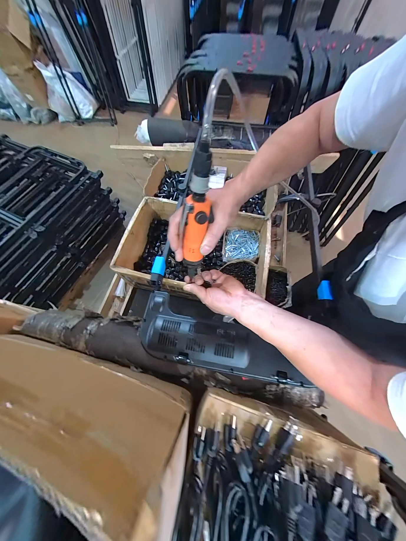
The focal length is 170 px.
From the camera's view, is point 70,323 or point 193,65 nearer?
point 70,323

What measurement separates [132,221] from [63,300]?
1.167m

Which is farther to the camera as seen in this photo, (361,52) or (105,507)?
(361,52)

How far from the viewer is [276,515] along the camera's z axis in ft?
0.888

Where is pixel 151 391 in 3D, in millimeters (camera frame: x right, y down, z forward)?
(-105, 247, 353)

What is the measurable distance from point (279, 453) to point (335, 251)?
5.443 feet

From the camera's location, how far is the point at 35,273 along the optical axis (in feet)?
3.461

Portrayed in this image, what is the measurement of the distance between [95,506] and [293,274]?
132.8cm

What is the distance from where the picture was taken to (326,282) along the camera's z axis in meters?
0.473

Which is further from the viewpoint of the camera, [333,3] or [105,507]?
[333,3]

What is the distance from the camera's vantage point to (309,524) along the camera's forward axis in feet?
0.824

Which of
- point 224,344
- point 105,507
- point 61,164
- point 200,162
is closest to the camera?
point 105,507

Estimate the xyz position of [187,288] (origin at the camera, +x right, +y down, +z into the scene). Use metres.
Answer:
(-0.036, 0.044, 0.412)

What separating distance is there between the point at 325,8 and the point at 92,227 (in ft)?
8.329

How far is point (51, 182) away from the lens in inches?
55.89

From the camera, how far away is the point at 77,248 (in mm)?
1225

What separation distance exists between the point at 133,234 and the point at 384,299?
0.709 m

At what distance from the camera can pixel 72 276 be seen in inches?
52.06

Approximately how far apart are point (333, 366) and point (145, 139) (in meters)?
1.328

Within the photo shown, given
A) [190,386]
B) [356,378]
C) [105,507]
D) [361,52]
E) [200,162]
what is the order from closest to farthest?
[105,507] → [200,162] → [356,378] → [190,386] → [361,52]

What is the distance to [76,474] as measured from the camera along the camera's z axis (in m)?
0.134

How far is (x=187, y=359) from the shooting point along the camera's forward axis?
1.373 feet

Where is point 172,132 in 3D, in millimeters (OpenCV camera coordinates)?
(-164, -739, 926)
